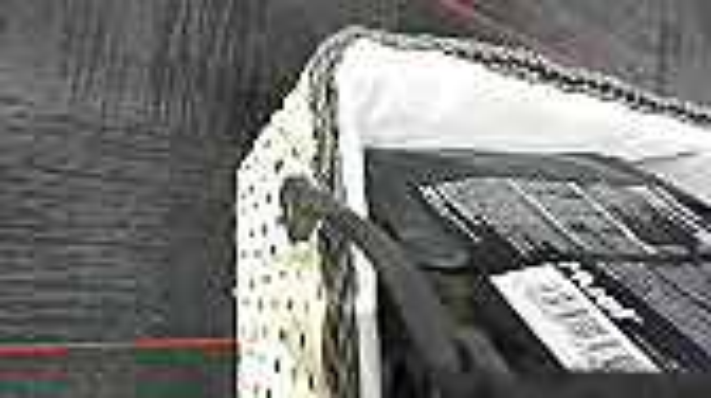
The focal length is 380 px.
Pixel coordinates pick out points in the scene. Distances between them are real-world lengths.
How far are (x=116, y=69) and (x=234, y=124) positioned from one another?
0.108m

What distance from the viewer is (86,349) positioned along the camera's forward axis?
0.317 metres

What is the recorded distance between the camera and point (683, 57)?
80.9 cm

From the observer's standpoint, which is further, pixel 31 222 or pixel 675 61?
pixel 675 61

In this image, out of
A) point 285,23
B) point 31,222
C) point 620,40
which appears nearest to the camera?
point 31,222

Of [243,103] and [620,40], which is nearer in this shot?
[243,103]

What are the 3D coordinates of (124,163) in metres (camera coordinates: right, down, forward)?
(-0.198, -0.041, 0.331)

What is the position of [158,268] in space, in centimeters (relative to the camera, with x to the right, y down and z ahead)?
(-17.4, 5.4, 34.3)

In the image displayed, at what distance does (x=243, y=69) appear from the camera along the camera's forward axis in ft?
1.244

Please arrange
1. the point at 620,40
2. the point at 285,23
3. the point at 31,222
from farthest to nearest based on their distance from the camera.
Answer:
the point at 620,40
the point at 285,23
the point at 31,222

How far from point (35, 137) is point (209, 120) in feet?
0.443

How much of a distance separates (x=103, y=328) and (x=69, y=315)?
0.090 feet

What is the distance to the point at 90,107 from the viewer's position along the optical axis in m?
0.318

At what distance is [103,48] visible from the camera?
323mm

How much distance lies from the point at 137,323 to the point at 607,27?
850 mm

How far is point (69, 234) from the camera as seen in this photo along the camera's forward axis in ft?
1.022

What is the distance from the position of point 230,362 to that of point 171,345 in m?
0.059

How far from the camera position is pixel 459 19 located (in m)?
0.517

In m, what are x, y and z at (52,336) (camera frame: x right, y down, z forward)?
(-0.243, 0.104, 0.307)

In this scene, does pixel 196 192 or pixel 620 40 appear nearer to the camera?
pixel 196 192

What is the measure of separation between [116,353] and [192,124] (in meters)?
0.214

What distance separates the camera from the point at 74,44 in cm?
31.2

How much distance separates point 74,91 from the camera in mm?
312
